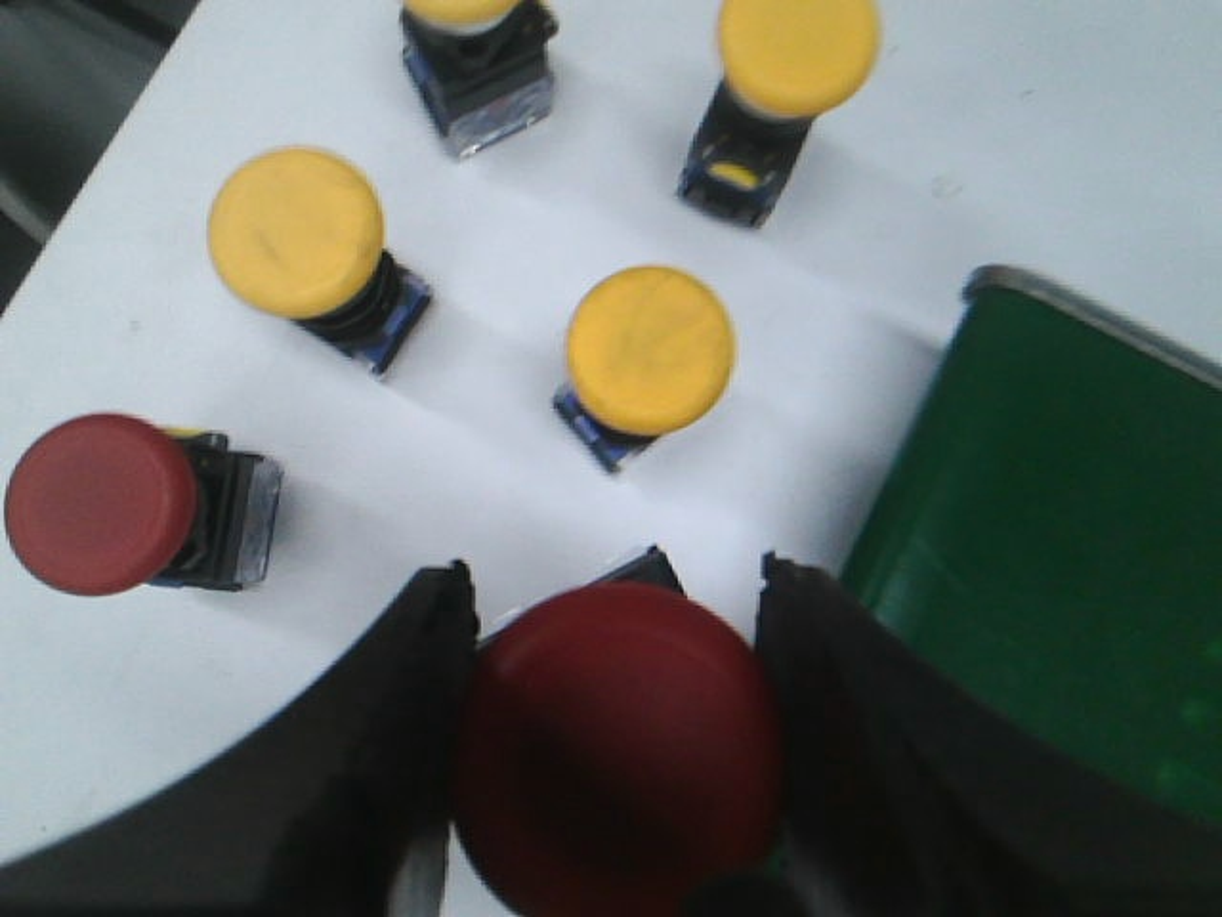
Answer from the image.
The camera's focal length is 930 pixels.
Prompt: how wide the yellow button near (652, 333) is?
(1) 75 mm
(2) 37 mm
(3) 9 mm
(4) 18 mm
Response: 2

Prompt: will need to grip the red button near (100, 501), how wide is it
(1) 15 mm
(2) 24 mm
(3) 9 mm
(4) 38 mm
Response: 4

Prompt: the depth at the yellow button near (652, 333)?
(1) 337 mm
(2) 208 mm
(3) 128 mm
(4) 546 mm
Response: 2

